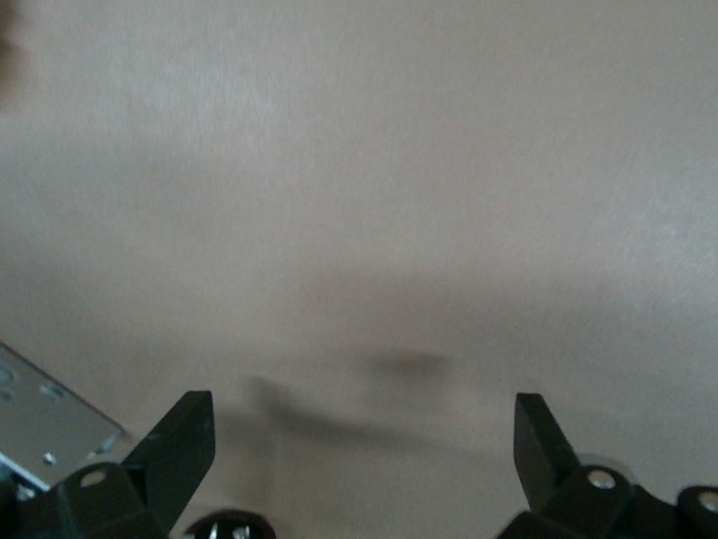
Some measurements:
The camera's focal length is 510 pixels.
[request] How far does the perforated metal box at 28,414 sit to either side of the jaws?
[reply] Left: 104 mm
